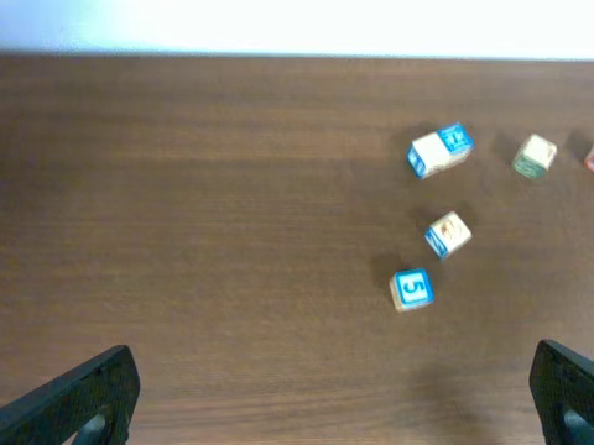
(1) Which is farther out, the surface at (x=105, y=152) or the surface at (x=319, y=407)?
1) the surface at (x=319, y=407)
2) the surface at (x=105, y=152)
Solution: 2)
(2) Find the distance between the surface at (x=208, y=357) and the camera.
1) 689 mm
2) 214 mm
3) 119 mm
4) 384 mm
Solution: 4)
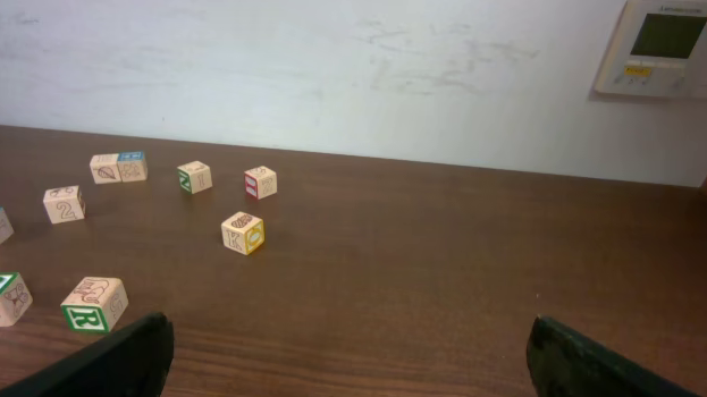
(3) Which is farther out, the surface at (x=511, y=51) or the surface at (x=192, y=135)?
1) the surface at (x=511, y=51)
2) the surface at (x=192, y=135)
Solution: 2)
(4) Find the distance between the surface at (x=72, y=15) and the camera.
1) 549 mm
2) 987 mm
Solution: 1)
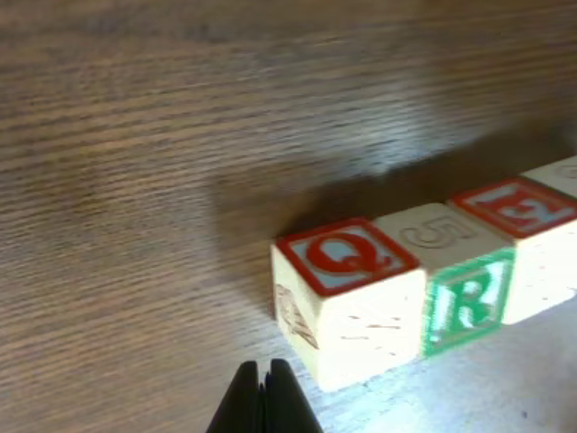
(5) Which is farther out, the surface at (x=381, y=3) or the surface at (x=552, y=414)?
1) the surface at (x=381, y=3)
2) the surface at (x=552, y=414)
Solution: 2)
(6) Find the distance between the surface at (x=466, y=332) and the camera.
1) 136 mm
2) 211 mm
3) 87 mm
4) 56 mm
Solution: 1)
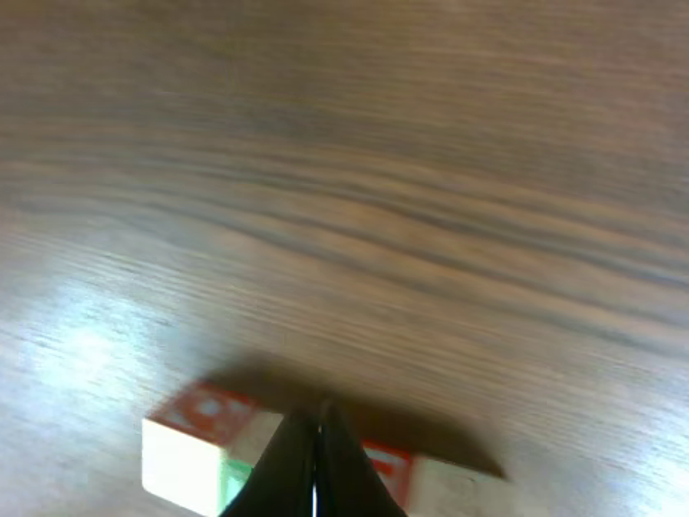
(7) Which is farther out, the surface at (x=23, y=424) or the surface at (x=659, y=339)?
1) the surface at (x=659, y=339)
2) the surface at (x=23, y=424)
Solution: 2)
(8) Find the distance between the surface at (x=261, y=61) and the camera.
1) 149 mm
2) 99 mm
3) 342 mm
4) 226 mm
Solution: 1)
